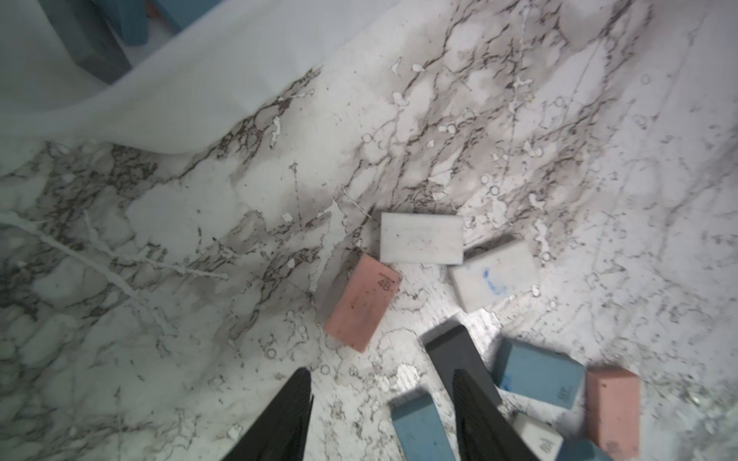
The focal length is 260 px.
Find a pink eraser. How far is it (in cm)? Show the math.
Position in the image: (361, 303)
Edges: (342, 341), (384, 265)
Size in pixels = sqrt((384 - 342)^2 + (341 - 265)^2) = 87 px
True size: about 4.2 cm
Depth = focal length * true size / size in pixels = 260 * 4.2 / 87 = 12.6 cm
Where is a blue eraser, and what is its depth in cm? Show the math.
Position in the image: (419, 427)
Edges: (397, 439), (441, 422)
Size in pixels = sqrt((441 - 397)^2 + (439 - 422)^2) = 47 px
True size: about 2.5 cm
Depth = focal length * true size / size in pixels = 260 * 2.5 / 47 = 13.8 cm
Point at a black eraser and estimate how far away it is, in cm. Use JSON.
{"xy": [455, 355], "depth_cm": 13.6}
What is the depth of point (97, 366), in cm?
13.1
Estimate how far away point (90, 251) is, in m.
0.128
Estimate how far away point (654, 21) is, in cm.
14.4
